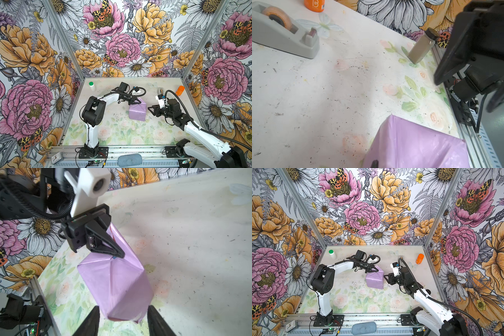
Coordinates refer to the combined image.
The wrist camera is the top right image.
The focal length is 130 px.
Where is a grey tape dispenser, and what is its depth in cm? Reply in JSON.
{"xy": [280, 31], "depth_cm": 23.7}
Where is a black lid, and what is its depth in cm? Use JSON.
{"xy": [432, 33], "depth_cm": 38.5}
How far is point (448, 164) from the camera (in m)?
0.113
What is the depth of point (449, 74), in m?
0.154
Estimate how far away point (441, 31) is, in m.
0.608
